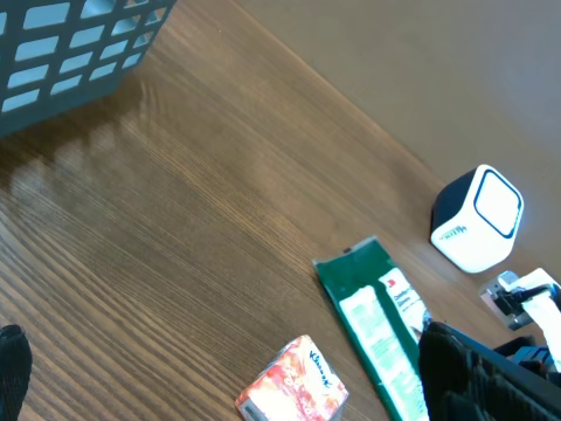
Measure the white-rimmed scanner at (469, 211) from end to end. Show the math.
Actual span ≈ 11.9 cm
Edges: (445, 187), (510, 252)
Span in pixels = √((510 − 445)² + (252 − 187)²) = 92 px
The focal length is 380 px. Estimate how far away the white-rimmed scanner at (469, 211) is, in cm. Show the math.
Depth = focal length × actual span ÷ span in pixels = 380 × 11.9 ÷ 92 = 49.2 cm
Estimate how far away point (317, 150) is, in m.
0.490
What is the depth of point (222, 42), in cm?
51.3
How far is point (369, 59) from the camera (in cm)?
57.3
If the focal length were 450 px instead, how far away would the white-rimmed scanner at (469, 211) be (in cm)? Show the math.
Depth = focal length × actual span ÷ span in pixels = 450 × 11.9 ÷ 92 = 58.2 cm
